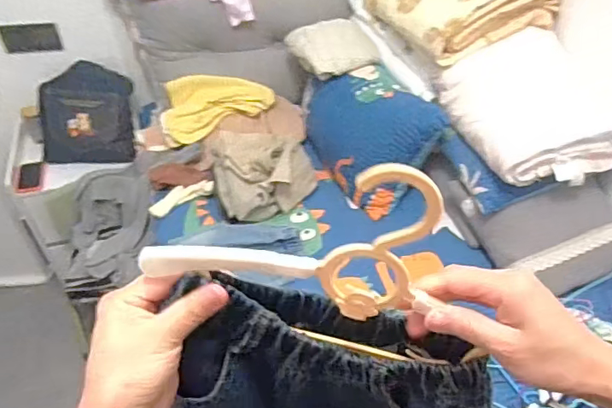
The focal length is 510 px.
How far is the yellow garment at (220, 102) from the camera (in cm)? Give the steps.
Edge pixels: (161, 131), (275, 92)
Actual size ≈ 39.3 cm
Size in the image = √((275 − 161)² + (131 − 92)²) = 120 px
Depth = focal length × actual size / size in the image = 510 × 39.3 / 120 = 167.0 cm
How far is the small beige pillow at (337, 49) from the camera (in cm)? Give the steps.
Edge pixels: (296, 59), (367, 36)
Actual size ≈ 23.6 cm
Size in the image = √((367 − 296)² + (59 − 36)²) = 75 px
Depth = focal length × actual size / size in the image = 510 × 23.6 / 75 = 160.5 cm
